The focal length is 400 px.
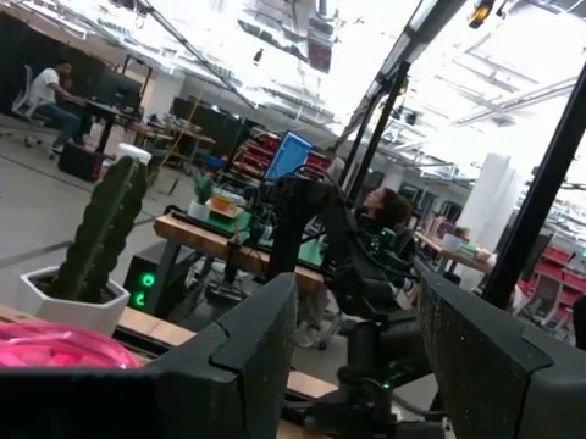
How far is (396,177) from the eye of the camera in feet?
17.91

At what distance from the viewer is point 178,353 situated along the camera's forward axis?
6.4 centimetres

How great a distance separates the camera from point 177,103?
5616 millimetres

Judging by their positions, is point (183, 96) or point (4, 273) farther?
point (183, 96)

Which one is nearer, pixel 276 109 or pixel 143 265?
pixel 143 265

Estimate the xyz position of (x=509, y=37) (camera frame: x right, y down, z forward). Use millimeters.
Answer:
(1966, -1657, 3410)

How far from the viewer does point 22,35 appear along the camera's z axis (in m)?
5.30

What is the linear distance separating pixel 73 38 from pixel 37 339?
6240 millimetres

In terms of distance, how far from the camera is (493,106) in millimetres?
4643

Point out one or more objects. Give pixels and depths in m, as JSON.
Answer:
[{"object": "pink plate", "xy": [33, 348], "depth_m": 0.399}]

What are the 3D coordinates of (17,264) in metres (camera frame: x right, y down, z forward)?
(-1.872, 0.306, 2.849)

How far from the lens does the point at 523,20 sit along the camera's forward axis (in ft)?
10.19

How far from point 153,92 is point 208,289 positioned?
377.9cm

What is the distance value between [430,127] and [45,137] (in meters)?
5.31

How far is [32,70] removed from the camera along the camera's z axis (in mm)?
5343

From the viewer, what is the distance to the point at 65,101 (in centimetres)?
550.8

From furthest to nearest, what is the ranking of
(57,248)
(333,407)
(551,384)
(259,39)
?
1. (259,39)
2. (57,248)
3. (333,407)
4. (551,384)

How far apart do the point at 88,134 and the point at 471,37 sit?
4.90m
